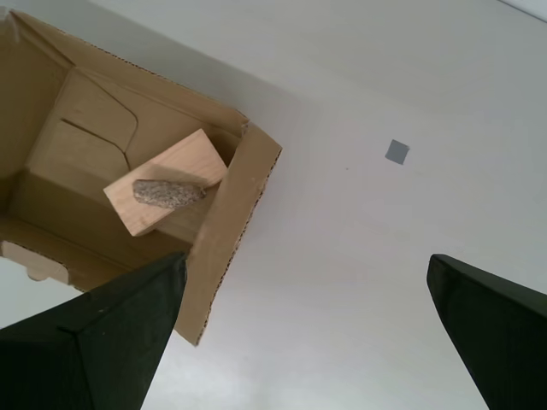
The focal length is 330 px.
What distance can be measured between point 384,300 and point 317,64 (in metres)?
0.309

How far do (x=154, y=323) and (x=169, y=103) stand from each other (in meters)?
0.361

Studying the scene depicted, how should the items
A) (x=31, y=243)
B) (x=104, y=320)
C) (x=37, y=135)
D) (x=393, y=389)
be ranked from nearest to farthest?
(x=104, y=320)
(x=31, y=243)
(x=37, y=135)
(x=393, y=389)

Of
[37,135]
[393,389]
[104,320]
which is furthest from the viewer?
[393,389]

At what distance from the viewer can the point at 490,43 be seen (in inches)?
16.88

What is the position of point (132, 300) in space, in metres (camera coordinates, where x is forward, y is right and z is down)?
(0.075, -0.033, 0.021)

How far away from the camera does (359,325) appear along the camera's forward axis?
41.7cm

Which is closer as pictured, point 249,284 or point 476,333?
point 476,333

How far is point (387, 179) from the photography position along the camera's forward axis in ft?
1.380

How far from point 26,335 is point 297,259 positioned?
367 millimetres

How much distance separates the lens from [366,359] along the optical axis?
1.369 ft

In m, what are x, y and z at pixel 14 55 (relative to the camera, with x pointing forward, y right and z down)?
(0.314, -0.252, -0.144)

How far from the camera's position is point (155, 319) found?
0.086m

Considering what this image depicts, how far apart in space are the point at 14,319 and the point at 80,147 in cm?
22.0

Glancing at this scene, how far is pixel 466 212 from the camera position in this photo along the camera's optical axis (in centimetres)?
42.5

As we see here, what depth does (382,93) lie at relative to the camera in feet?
1.381

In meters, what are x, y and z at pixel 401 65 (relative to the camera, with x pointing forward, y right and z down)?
(0.422, 0.156, -0.181)

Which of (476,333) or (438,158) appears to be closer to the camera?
(476,333)

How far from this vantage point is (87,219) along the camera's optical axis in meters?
0.390

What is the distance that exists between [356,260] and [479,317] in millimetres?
341

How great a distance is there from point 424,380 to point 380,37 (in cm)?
44.2

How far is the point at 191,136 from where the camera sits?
36.2 centimetres
